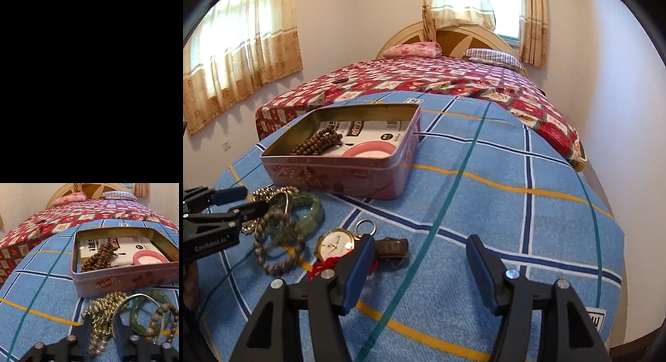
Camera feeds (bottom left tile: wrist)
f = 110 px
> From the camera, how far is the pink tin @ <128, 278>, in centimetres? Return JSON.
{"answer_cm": 13.7}
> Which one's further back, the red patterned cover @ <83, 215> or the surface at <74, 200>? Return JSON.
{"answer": "surface at <74, 200>"}
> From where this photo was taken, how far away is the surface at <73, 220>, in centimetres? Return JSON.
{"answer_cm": 50.5}
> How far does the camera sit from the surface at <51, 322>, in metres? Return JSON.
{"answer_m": 0.128}
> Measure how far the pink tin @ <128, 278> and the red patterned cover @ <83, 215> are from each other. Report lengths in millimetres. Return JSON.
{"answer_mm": 527}
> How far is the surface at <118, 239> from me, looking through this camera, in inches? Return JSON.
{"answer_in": 10.2}
